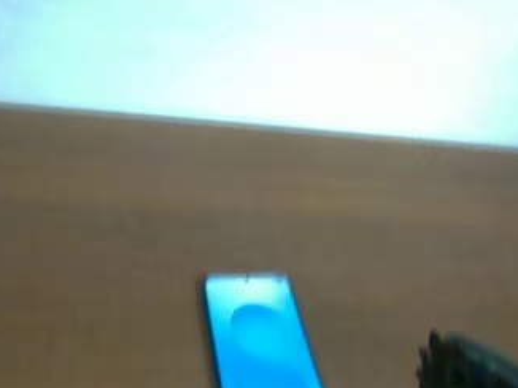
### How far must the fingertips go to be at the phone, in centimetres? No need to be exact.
Around 30 centimeters.

